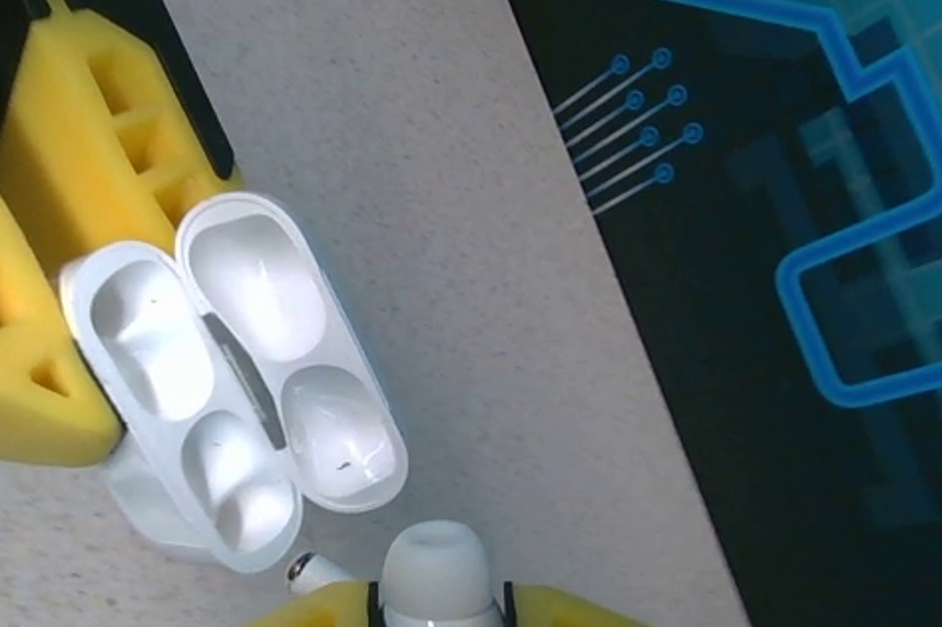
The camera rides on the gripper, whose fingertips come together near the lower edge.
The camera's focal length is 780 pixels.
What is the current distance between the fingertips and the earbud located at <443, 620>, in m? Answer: ~0.012 m
